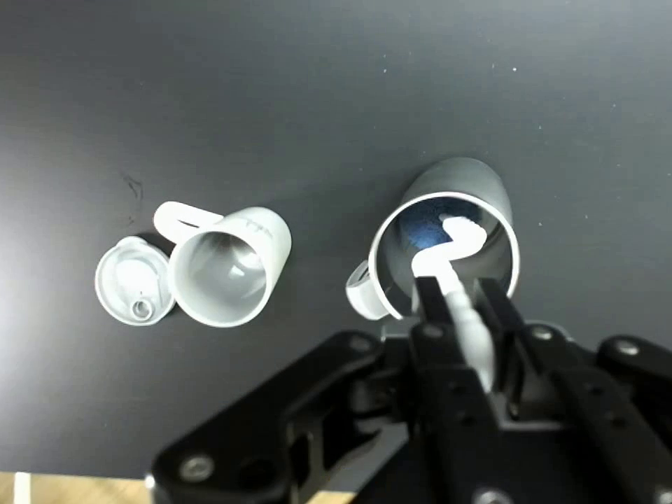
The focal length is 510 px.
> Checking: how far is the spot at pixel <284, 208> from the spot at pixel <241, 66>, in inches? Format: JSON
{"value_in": 5.6}
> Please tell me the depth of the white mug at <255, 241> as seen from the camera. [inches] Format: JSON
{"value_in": 16.6}
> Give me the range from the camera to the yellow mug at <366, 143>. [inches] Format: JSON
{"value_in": null}
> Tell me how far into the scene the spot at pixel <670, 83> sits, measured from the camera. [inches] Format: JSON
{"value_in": 18.2}
